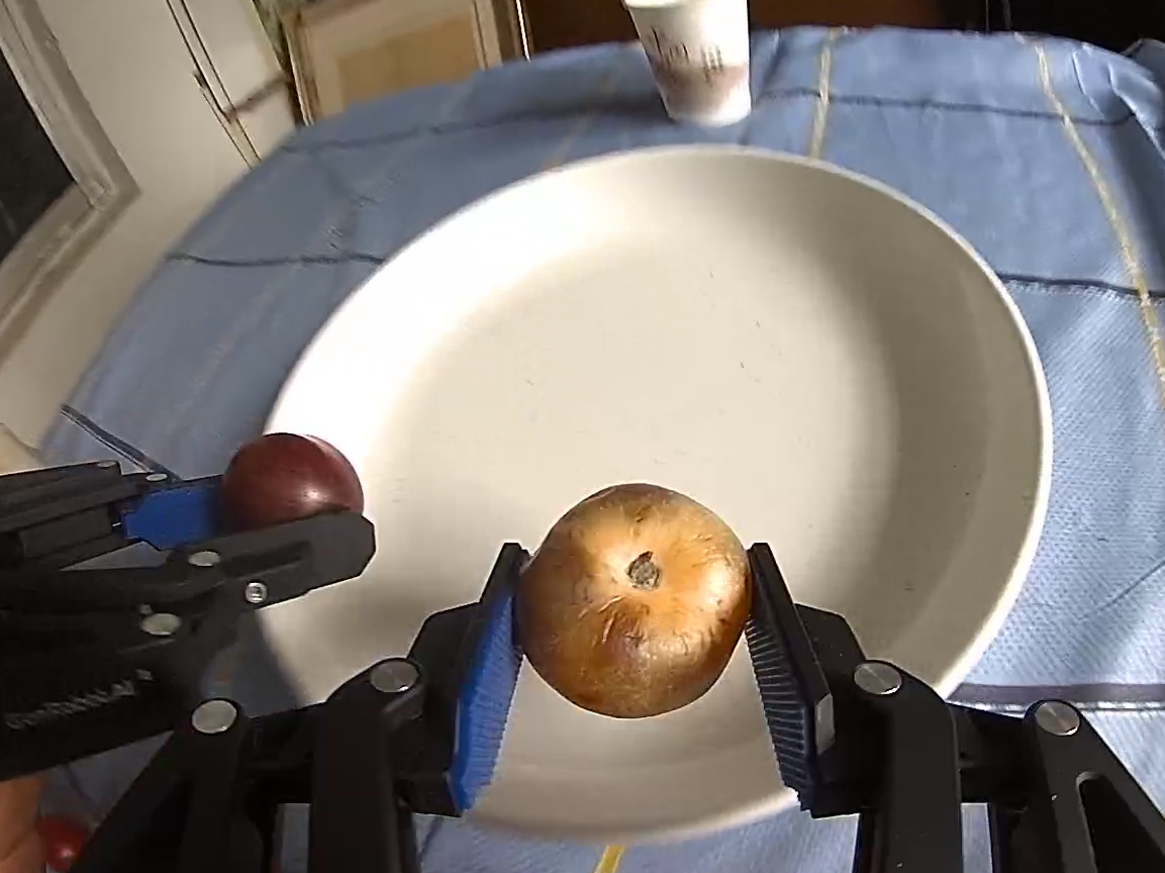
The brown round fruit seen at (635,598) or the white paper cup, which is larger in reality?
The white paper cup.
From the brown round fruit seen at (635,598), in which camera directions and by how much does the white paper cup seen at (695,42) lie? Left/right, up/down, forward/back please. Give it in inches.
Right 1.3 in, then up 9.1 in, then forward 7.9 in.
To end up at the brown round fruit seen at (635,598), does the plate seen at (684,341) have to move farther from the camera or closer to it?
Closer.
